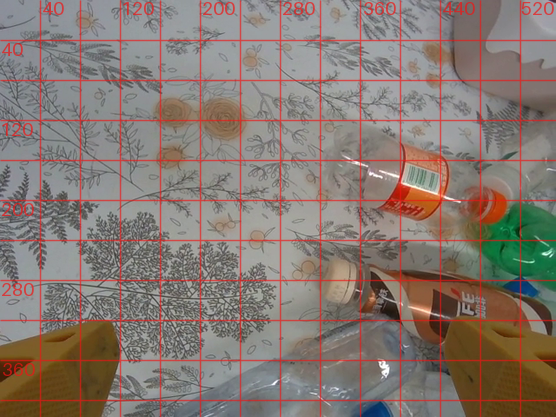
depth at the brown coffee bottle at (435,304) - 24.2 centimeters
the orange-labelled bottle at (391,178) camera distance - 25.6 centimeters
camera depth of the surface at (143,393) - 22.4 centimeters
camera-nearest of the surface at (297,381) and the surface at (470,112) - The surface at (297,381)
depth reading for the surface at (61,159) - 24.8 centimeters
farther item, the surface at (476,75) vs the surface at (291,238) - The surface at (476,75)
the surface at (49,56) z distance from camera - 26.5 centimeters
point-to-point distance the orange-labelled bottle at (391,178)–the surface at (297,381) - 15.8 centimeters
